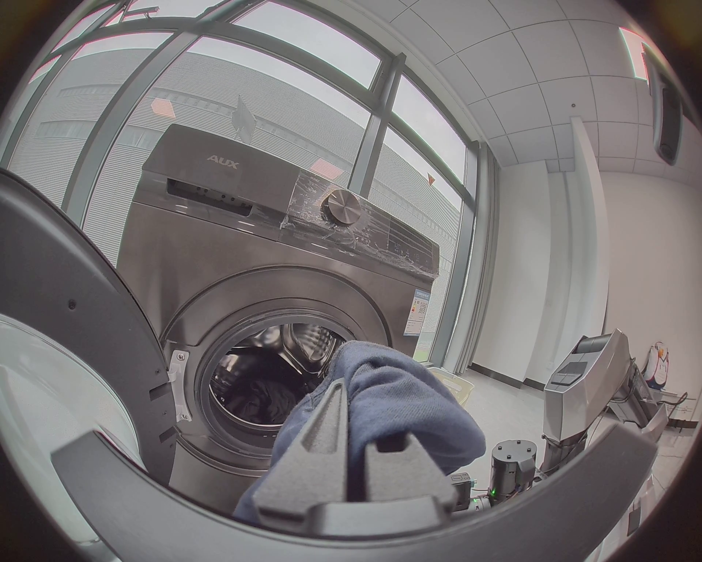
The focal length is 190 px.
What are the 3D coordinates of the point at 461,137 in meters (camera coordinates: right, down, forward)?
(1.417, -1.814, 1.839)

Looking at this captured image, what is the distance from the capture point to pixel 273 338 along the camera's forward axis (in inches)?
21.39

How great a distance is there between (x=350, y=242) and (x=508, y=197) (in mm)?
2920

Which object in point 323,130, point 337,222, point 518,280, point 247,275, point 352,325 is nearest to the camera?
point 247,275

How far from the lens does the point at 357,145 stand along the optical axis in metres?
1.17

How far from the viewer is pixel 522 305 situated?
67.10 inches

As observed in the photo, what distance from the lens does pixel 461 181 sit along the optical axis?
1.95 m

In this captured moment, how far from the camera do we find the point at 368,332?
1.212ft

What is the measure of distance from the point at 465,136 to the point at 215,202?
2.94m

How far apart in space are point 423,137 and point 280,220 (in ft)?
6.40

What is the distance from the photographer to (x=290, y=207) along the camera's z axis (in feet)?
0.81

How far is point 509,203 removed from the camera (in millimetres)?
1959

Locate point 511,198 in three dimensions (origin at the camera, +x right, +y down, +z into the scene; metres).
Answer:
(2.170, -1.105, 1.946)

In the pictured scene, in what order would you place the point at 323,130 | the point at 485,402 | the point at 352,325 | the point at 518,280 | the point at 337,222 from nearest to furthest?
the point at 337,222, the point at 352,325, the point at 323,130, the point at 485,402, the point at 518,280

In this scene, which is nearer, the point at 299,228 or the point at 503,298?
the point at 299,228

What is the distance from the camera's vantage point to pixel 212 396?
27.4 centimetres

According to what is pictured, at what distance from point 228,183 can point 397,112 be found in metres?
1.79

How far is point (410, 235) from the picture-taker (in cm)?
38.5

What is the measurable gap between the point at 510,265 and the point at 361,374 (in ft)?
8.77

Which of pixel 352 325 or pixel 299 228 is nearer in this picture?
pixel 299 228

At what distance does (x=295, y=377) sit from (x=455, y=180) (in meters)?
2.28

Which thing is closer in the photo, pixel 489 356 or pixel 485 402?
pixel 485 402

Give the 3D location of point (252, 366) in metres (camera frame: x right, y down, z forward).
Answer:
(-0.300, 0.262, 0.508)
